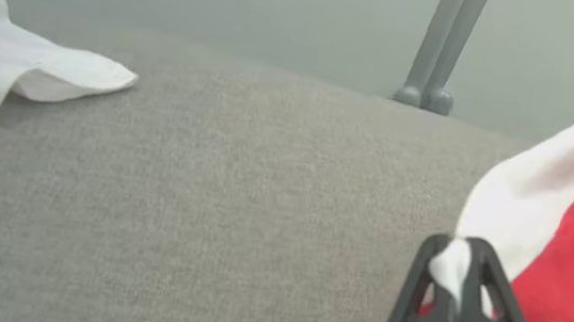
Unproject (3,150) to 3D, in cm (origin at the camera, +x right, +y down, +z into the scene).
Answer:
(-11.7, -0.3, 26.3)

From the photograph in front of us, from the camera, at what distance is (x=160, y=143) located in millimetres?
293

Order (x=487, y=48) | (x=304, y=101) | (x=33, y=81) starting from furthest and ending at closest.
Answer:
(x=487, y=48) → (x=304, y=101) → (x=33, y=81)

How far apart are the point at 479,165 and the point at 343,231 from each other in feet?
0.510

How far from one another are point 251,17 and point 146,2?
11.3 centimetres

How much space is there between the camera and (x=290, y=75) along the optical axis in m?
0.418

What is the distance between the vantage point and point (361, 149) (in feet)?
1.120

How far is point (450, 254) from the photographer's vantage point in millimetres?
86

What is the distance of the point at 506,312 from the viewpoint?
77 mm

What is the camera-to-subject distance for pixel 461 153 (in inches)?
15.07

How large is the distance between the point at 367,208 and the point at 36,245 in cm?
15.1

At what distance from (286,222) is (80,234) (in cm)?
8.6

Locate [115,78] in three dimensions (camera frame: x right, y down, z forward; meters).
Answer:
(-0.087, -0.042, 0.319)

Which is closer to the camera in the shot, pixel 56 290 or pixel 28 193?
pixel 56 290

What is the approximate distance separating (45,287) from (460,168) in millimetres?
257

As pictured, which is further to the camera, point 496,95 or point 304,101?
point 496,95

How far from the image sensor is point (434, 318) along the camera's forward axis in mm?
75

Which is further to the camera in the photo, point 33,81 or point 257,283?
point 33,81

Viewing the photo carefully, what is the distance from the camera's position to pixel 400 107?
1.403 feet

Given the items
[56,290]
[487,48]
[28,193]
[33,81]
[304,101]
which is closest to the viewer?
[56,290]

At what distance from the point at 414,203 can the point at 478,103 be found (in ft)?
1.701

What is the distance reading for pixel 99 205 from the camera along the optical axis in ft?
0.821

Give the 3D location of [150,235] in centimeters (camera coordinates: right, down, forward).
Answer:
(-5.6, 3.2, 24.3)
